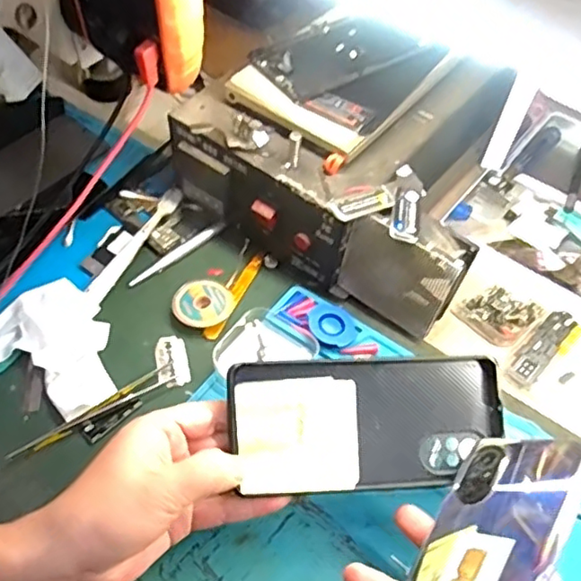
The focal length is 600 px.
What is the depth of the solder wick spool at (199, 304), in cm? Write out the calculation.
Edge pixels: (170, 306), (235, 305)
Actual span parallel to the image plane ≈ 5.0 cm
Apparent span = √((235 - 170)² + (306 - 305)²) = 65 px
Depth = focal length · actual span / apparent span = 600 · 5.0 / 65 = 46.2 cm
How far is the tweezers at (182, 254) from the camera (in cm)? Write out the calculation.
Edge pixels: (128, 286), (224, 223)
Actual span parallel to the image plane ≈ 9.3 cm
Apparent span = √((224 - 128)² + (286 - 223)²) = 115 px
Depth = focal length · actual span / apparent span = 600 · 9.3 / 115 = 48.5 cm
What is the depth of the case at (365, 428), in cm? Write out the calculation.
Edge pixels: (228, 431), (502, 417)
Actual span parallel to the image plane ≈ 16.2 cm
Apparent span = √((502 - 228)² + (431 - 417)²) = 274 px
Depth = focal length · actual span / apparent span = 600 · 16.2 / 274 = 35.5 cm
